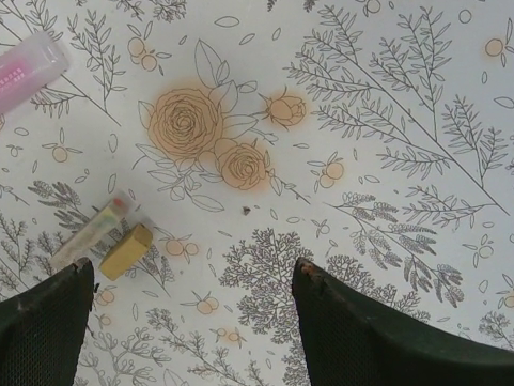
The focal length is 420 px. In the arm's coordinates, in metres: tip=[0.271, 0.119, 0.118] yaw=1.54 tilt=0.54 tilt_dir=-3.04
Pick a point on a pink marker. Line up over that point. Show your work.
Pink marker: pixel (37, 62)
Going straight down, the gripper lands at: (208, 185)
Error right in the image ~ -0.090 m
Error up in the image ~ 0.068 m
Image right, in the arm's axes = (cos(yaw), sin(yaw)) = (cos(1.54), sin(1.54)) = (0.031, 1.000)
Image up, in the arm's axes = (-sin(yaw), cos(yaw)) = (-1.000, 0.031)
Move = error right * image right + error up * image up = -0.090 * (0.031, 1.000) + 0.068 * (-1.000, 0.031) = (-0.071, -0.088) m
Goal = tip + move = (0.271, 0.119) + (-0.071, -0.088) = (0.200, 0.031) m
Length of the move = sqrt((-0.071)**2 + (-0.088)**2) = 0.113 m
Lined up before moving (within 0.02 m)? 0.113 >= 0.02, so no
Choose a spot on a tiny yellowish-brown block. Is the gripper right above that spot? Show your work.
Tiny yellowish-brown block: pixel (135, 244)
Going straight down, the gripper lands at: (208, 185)
Error right in the image ~ -0.041 m
Error up in the image ~ -0.031 m
Image right, in the arm's axes = (cos(yaw), sin(yaw)) = (cos(1.54), sin(1.54)) = (0.031, 1.000)
Image up, in the arm's axes = (-sin(yaw), cos(yaw)) = (-1.000, 0.031)
Move = error right * image right + error up * image up = -0.041 * (0.031, 1.000) + (-0.031) * (-1.000, 0.031) = (0.030, -0.042) m
Goal = tip + move = (0.271, 0.119) + (0.030, -0.042) = (0.301, 0.077) m
Length of the move = sqrt(0.030**2 + (-0.042)**2) = 0.052 m
Lined up (within 0.02 m)? 0.052 >= 0.02, so no
